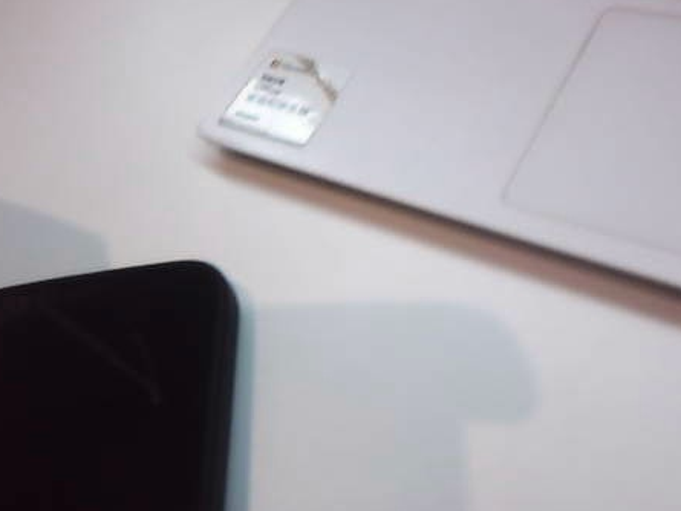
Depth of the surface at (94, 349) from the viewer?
about 0.17 m
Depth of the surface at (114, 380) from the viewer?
about 0.16 m
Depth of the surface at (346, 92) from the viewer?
about 0.20 m
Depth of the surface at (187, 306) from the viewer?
about 0.17 m
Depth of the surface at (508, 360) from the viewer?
about 0.15 m
